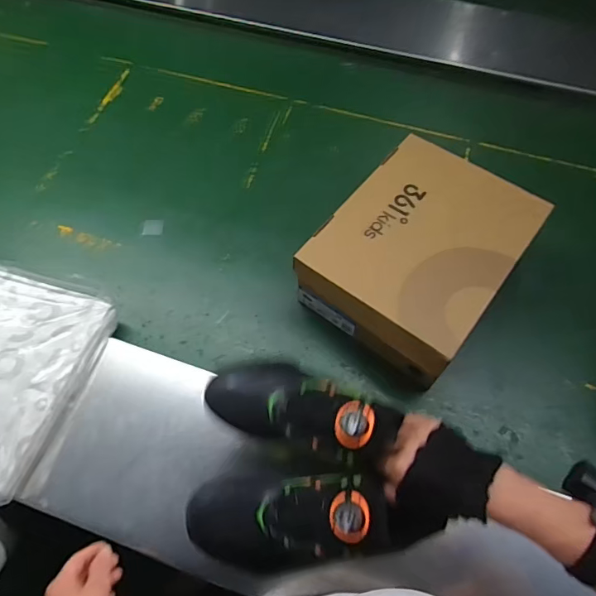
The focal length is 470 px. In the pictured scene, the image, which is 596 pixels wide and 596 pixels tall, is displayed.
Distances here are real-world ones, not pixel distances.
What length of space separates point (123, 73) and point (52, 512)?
0.885 meters

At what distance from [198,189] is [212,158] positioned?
0.088 meters

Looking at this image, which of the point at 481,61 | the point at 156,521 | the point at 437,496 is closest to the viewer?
the point at 437,496

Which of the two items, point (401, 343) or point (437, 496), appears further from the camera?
point (401, 343)

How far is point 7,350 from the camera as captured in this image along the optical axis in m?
0.660

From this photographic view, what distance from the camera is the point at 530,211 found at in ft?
2.167

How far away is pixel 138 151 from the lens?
924mm

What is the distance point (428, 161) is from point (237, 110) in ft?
1.440

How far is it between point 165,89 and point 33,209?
0.384 m

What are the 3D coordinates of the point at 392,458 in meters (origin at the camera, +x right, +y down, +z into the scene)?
(0.093, 0.157, 0.456)

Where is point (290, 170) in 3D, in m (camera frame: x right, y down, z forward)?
(-0.014, -0.247, 0.898)

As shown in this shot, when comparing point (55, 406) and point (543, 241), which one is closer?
point (55, 406)

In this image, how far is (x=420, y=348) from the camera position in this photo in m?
0.602

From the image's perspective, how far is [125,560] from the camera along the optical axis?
536mm

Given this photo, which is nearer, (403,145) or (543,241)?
(403,145)

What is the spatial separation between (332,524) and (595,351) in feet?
1.724

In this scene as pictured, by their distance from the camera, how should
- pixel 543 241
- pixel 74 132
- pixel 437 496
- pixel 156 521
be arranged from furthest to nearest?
1. pixel 74 132
2. pixel 543 241
3. pixel 156 521
4. pixel 437 496

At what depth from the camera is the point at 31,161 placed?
0.898 metres

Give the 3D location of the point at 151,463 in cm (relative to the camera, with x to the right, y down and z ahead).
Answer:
(-19.7, 22.2, 62.3)

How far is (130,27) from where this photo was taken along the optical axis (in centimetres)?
119.1

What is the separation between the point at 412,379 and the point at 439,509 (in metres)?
0.247

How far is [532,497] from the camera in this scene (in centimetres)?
39.4

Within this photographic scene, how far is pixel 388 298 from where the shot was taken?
2.078 ft
